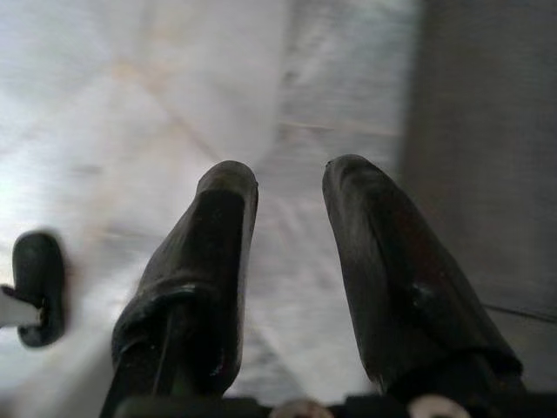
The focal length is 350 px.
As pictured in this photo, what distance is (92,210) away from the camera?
24.46 inches

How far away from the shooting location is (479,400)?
61mm

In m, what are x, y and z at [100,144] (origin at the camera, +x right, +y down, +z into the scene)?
(-0.313, -0.107, 0.623)

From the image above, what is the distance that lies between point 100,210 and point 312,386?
1.655ft

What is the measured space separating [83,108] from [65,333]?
0.394m

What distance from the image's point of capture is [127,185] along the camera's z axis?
0.628 m

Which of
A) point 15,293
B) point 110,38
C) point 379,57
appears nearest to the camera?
point 15,293

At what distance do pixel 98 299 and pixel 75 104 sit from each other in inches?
13.52

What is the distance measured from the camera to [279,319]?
65.8 centimetres

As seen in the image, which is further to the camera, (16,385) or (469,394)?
(16,385)

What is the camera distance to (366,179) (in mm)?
78

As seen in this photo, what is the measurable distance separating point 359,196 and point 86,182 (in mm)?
651

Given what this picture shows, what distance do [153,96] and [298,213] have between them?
1.096 ft

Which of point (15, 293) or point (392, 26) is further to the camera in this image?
point (392, 26)

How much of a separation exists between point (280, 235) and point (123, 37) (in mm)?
453

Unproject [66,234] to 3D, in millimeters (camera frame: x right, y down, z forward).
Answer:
(-369, 52, 617)

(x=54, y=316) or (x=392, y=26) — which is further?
(x=392, y=26)

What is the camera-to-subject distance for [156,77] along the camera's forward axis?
0.631 m

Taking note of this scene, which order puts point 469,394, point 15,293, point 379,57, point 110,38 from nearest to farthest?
1. point 469,394
2. point 15,293
3. point 110,38
4. point 379,57

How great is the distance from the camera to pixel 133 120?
2.061 ft

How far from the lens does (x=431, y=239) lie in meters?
0.071

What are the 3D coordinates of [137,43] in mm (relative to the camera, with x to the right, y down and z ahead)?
(-250, -288, 630)

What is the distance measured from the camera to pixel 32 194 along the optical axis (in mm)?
614
